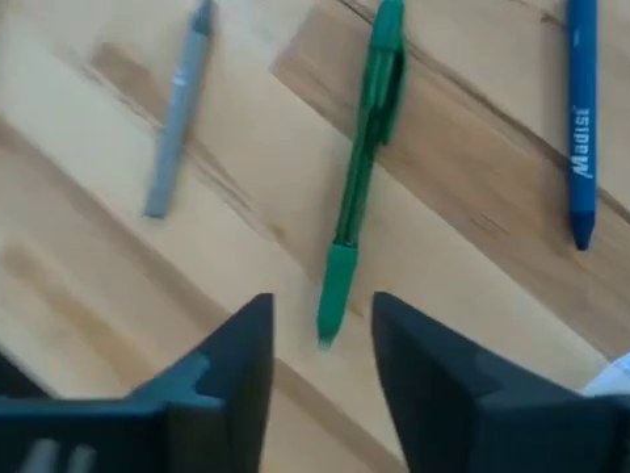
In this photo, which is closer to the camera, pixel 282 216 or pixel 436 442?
pixel 436 442

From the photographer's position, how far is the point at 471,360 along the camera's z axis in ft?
0.232

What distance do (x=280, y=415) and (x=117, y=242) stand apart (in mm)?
104

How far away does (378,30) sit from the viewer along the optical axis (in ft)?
0.496

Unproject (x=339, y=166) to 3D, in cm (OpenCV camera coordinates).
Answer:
(0.9, -2.7, 16.4)

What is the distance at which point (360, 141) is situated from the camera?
0.159 meters

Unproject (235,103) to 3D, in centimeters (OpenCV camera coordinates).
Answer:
(-3.1, -5.2, 16.3)

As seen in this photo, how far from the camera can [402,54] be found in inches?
6.00

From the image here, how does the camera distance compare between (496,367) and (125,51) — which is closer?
(496,367)

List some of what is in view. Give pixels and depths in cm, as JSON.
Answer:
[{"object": "green pen", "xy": [361, 171], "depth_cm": 16.0}, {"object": "wooden table", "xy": [475, 197], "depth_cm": 16.2}]

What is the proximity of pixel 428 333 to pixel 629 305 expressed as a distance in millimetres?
126

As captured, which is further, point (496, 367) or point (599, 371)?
point (599, 371)

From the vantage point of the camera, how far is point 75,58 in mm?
165

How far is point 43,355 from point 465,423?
201 millimetres

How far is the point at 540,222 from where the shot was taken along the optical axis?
0.530 ft

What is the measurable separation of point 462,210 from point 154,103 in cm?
12.8

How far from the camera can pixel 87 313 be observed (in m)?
0.186

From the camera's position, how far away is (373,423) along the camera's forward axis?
7.19 inches
